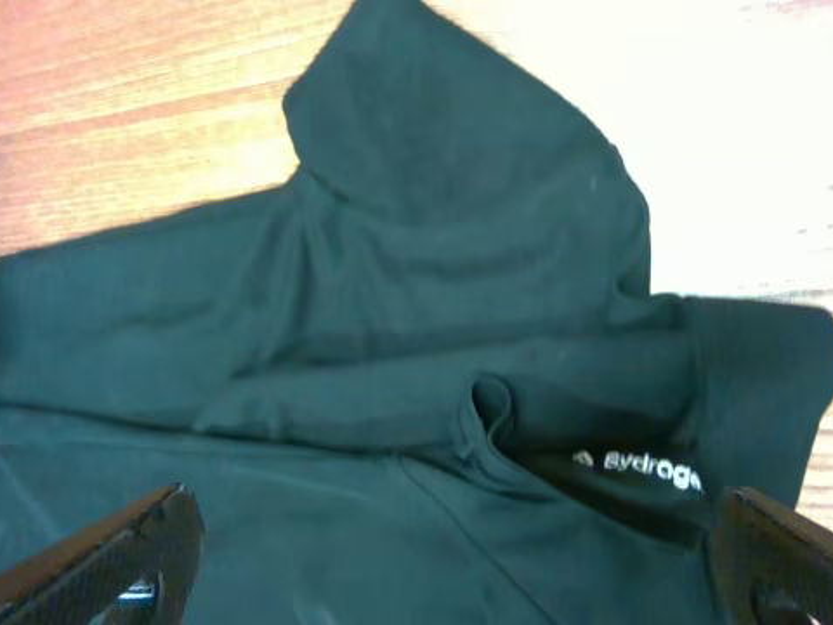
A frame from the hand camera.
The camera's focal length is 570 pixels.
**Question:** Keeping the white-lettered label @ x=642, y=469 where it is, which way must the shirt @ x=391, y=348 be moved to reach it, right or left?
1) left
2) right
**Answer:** 2)

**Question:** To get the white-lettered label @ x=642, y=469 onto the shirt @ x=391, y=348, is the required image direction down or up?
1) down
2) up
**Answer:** 2)

